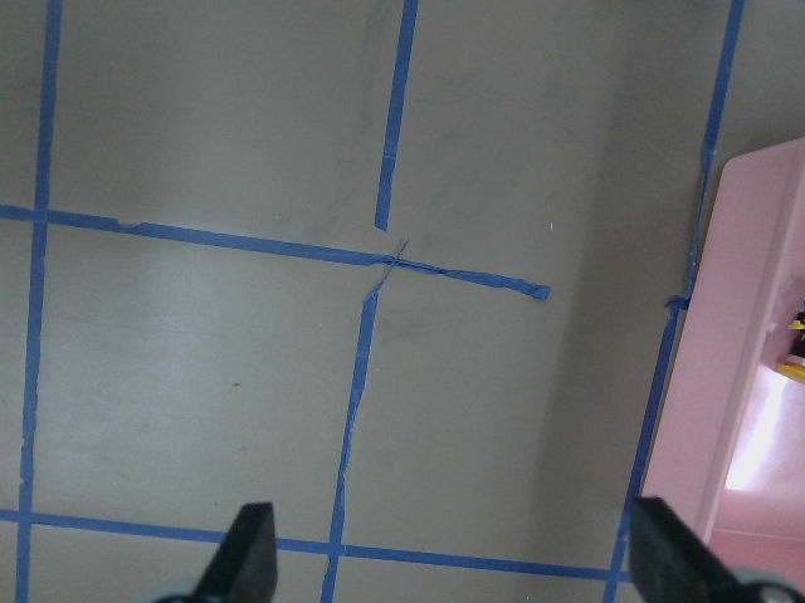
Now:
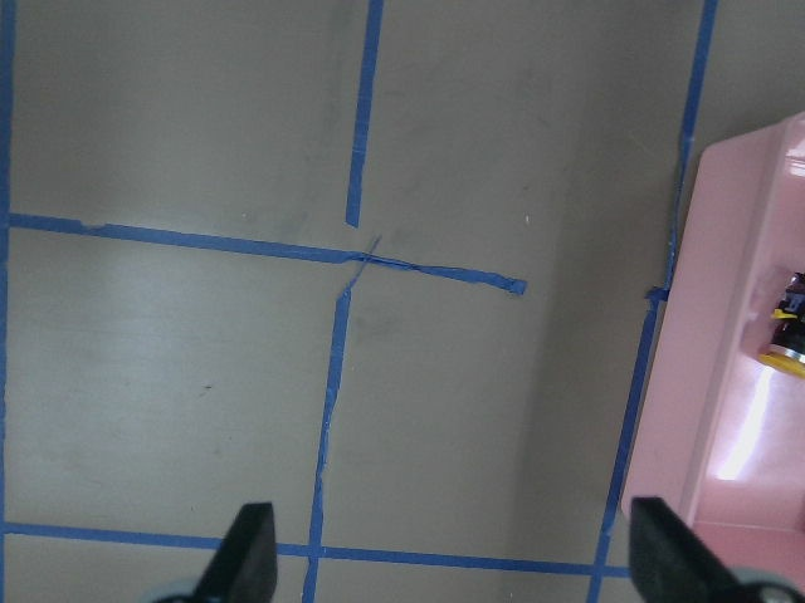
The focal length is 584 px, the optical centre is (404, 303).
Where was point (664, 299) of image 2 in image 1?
[685, 308]
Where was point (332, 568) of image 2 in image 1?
[351, 567]
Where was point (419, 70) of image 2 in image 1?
[450, 80]
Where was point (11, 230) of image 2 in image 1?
[50, 227]
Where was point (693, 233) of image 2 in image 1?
[715, 243]
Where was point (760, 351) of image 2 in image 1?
[778, 361]
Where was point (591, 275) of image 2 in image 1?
[613, 283]
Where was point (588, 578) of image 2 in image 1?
[603, 583]
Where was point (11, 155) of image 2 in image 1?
[53, 154]
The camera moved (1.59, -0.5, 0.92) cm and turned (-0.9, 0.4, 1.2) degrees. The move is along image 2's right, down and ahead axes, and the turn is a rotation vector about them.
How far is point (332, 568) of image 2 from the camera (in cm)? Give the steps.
In image 1: (351, 567)
Lens distortion: small
With the camera's turn undone = (351, 567) rotated by (0.9, -0.4, -1.2) degrees = (353, 557)
Parallax in x = 353 - 332 = 21 px
Pixels from centre = 353 - 404 = -51 px
Depth = (focal length * move right - pixels from centre * move ahead) / parallax = (584 * 1.59 - (-51) * 0.92) / 21 = (928.56 - (-46.92)) / 21 = 975.48 / 21 = 46.5 cm
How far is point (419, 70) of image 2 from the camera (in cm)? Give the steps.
In image 1: (450, 80)
Lens distortion: small
With the camera's turn undone = (450, 80) rotated by (0.9, -0.4, -1.2) degrees = (441, 69)
Parallax in x = 441 - 419 = 22 px
Pixels from centre = 441 - 404 = 37 px
Depth = (focal length * move right - pixels from centre * move ahead) / parallax = (584 * 1.59 - 37 * 0.92) / 22 = (928.56 - 34.04) / 22 = 894.52 / 22 = 40.7 cm
